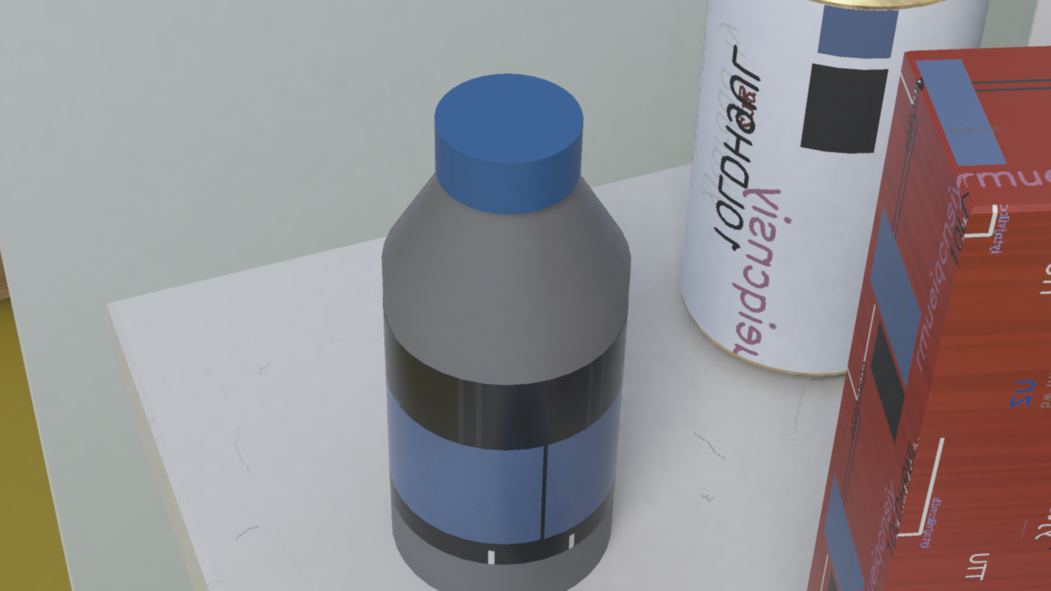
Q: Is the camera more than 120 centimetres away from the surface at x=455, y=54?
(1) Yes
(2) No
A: (2)
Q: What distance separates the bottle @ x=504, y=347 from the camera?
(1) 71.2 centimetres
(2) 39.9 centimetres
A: (2)
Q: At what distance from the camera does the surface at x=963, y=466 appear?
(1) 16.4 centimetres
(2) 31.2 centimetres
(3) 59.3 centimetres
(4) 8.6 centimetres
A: (2)
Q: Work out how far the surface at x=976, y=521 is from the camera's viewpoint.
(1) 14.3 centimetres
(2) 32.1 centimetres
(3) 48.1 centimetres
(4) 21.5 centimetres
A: (2)
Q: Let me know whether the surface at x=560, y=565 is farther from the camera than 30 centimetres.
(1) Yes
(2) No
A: (1)
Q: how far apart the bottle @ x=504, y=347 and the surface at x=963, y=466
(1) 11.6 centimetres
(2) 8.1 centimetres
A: (1)
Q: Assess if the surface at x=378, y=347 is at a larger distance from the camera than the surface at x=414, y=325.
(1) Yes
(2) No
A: (1)
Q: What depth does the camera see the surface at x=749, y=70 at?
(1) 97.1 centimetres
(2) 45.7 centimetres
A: (2)
